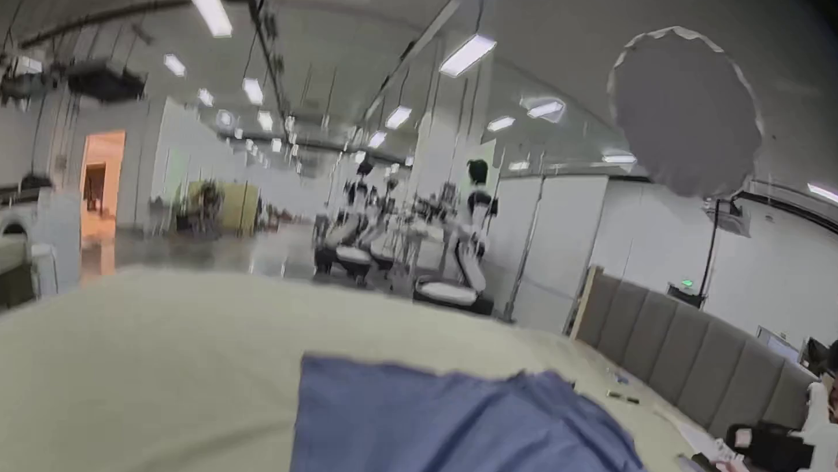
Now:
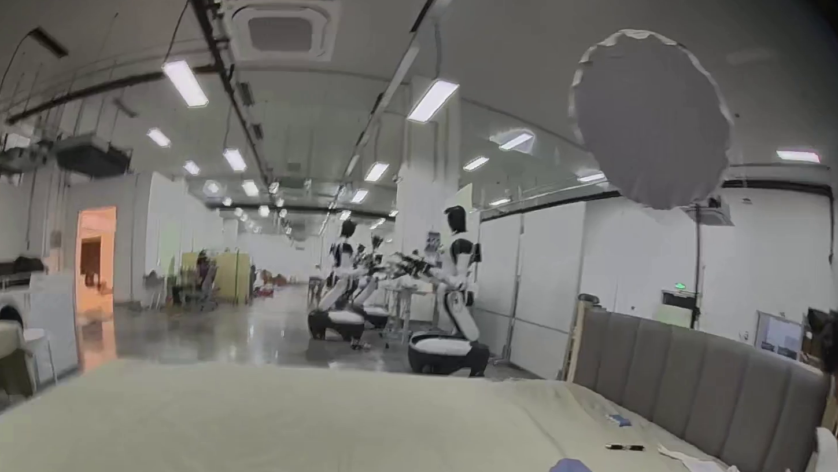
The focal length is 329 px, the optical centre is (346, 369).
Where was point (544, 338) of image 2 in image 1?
[548, 301]
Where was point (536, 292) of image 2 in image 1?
[546, 258]
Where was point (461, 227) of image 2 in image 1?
[481, 180]
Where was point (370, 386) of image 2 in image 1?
[387, 306]
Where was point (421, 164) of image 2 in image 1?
[445, 116]
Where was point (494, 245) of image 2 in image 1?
[510, 206]
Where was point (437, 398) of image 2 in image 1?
[451, 324]
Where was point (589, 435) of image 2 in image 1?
[589, 380]
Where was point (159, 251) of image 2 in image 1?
[166, 178]
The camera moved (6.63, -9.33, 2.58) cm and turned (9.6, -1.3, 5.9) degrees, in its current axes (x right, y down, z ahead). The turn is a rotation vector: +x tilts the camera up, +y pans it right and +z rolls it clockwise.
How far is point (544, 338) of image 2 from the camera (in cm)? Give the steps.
Match in image 1: (548, 301)
Lens distortion: too large to triangulate
Depth by eye ≈ 299.5 cm
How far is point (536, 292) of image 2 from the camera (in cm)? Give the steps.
Match in image 1: (546, 258)
Lens distortion: too large to triangulate
Depth by eye ≈ 312.4 cm
